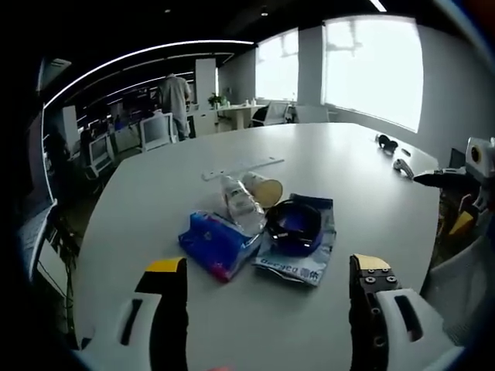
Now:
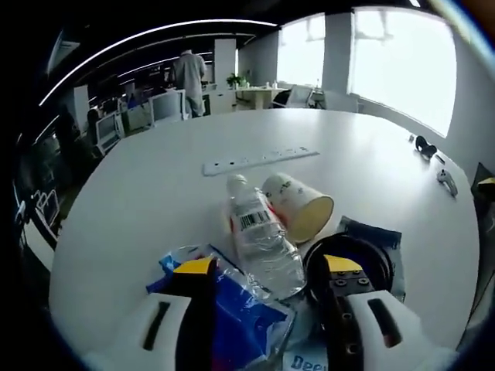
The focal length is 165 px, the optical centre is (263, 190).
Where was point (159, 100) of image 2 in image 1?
[149, 124]
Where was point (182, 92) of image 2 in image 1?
[170, 115]
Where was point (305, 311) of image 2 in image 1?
[267, 237]
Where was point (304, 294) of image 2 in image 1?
[266, 228]
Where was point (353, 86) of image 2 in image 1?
[327, 96]
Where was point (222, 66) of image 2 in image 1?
[203, 85]
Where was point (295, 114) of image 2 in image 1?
[272, 131]
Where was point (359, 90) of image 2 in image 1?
[331, 100]
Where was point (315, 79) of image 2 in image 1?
[291, 93]
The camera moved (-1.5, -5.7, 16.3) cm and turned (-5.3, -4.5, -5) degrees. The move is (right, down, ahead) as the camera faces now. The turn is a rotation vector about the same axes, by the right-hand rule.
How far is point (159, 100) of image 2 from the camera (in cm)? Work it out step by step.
Same point in image 1: (149, 124)
Lens distortion: too large to triangulate
Estimated depth ≈ 132.9 cm
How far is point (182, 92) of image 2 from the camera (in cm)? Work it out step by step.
Same point in image 1: (170, 115)
Lens distortion: too large to triangulate
Estimated depth ≈ 146.4 cm
